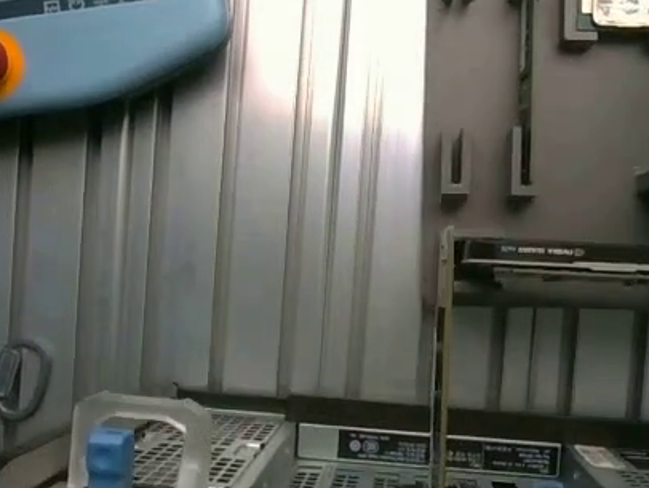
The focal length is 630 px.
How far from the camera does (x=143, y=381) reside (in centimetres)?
36.4

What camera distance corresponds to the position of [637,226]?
330 mm

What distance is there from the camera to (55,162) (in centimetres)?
38.0

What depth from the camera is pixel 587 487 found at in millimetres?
271

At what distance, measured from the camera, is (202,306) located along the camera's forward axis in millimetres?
363

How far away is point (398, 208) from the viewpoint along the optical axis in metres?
0.352

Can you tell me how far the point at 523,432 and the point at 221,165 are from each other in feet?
0.734

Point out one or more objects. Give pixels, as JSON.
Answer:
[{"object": "ram", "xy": [437, 380]}]

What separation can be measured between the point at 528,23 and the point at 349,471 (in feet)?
0.843

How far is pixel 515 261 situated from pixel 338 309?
0.381 ft

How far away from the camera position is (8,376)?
1.214ft

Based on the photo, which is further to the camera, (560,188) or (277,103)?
(277,103)

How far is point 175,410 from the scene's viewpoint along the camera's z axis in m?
0.228

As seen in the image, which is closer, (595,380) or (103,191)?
(595,380)

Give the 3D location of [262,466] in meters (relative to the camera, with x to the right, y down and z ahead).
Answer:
(-0.026, 0.095, 0.267)

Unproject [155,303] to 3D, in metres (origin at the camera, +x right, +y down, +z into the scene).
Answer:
(-0.095, 0.034, 0.367)

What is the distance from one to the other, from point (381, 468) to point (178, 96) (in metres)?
0.235

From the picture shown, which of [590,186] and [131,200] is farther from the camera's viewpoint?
[131,200]
